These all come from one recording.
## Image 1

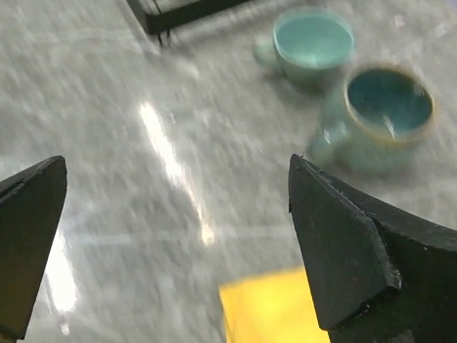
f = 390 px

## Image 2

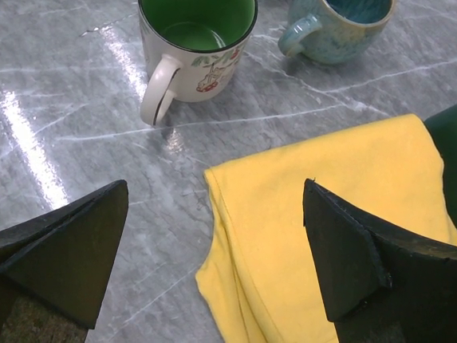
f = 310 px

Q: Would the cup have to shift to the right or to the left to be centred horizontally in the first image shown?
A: left
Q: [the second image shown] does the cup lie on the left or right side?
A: right
